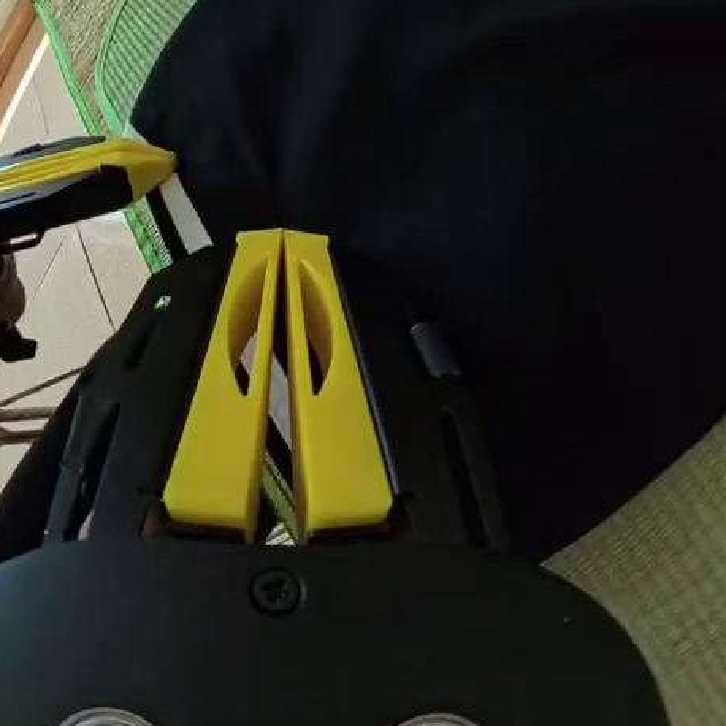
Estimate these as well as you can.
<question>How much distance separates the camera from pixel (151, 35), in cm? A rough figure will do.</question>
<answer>Roughly 25cm from the viewpoint.</answer>
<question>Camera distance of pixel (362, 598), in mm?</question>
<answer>Maybe 53mm.</answer>
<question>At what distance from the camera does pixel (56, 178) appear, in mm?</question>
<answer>Depth: 151mm.</answer>
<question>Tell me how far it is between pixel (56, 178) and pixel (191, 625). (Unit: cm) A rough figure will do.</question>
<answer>I get 19cm.</answer>
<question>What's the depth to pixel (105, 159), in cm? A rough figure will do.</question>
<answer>Close to 16cm.</answer>
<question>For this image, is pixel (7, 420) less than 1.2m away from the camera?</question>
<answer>yes</answer>
